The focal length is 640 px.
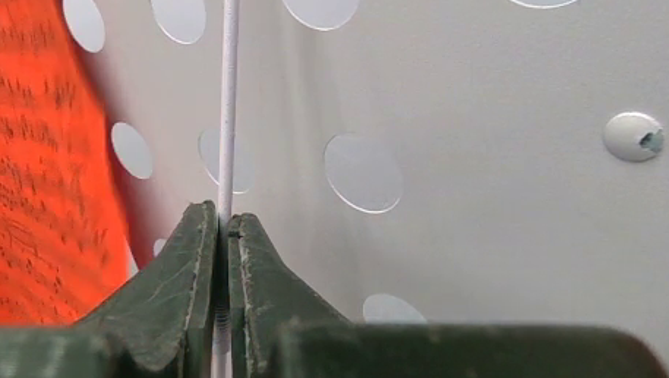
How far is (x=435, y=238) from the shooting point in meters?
0.146

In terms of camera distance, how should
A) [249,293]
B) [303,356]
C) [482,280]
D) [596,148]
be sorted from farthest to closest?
[482,280], [596,148], [249,293], [303,356]

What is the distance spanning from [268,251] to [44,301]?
0.724 feet

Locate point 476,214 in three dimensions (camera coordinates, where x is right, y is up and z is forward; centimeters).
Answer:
(2.8, -0.5, 13.7)

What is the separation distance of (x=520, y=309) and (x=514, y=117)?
44 mm

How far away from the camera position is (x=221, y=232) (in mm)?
128

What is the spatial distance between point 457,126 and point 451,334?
0.097 meters

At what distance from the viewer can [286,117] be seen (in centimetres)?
15.3

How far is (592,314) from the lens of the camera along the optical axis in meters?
0.133

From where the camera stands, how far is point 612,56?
0.108 meters

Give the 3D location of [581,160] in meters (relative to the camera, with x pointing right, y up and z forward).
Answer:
(0.043, 0.005, 0.119)

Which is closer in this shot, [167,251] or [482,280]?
[167,251]

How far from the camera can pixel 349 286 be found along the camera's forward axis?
171mm

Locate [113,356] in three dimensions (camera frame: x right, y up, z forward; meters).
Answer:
(-0.013, -0.010, 0.035)

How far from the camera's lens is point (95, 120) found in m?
0.197

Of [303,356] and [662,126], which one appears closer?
[303,356]

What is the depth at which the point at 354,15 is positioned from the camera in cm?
12.9

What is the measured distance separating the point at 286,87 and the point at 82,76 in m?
0.082

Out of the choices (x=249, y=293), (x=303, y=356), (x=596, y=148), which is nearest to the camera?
(x=303, y=356)

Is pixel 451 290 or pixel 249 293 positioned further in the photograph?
pixel 451 290

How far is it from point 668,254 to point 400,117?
53 millimetres

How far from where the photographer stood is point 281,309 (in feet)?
0.289

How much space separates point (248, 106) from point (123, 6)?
0.153 ft
